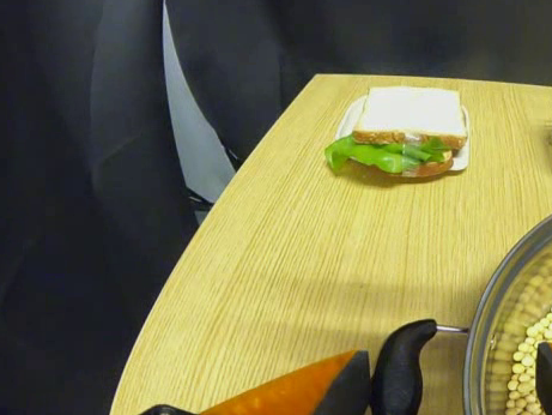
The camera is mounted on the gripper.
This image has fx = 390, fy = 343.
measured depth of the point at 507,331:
17.1 centimeters
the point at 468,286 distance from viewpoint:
24.1 centimeters
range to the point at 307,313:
26.2 centimeters
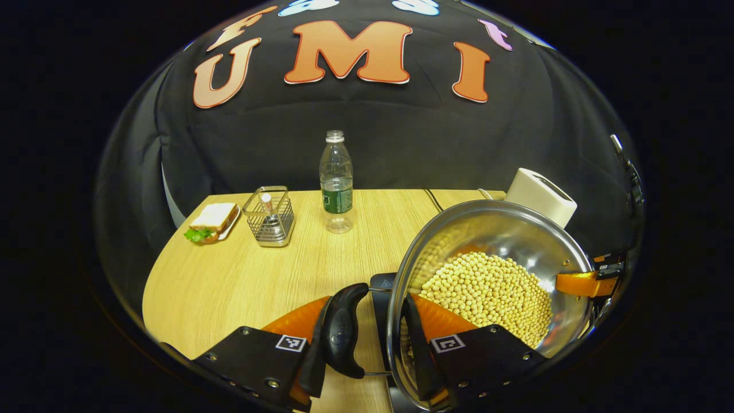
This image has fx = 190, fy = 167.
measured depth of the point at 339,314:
10.3 centimeters
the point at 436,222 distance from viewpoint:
17.0 centimeters
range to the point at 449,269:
18.8 centimeters
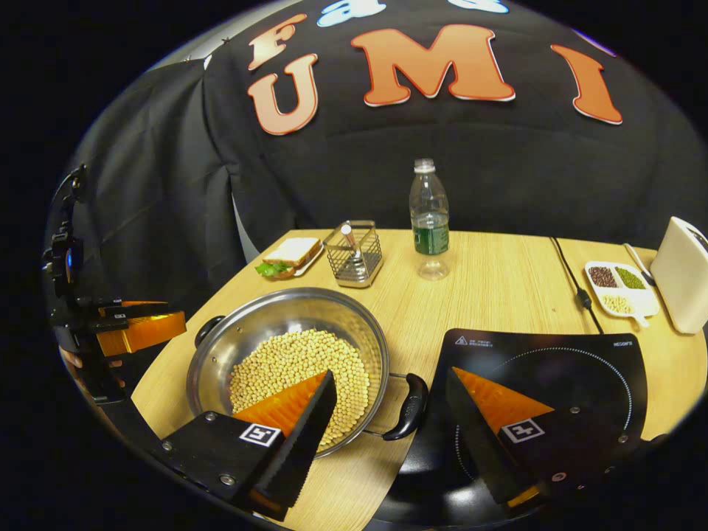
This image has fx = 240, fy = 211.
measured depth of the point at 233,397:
23.9 centimeters
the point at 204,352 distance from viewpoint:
26.5 centimeters
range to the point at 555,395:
15.0 centimeters
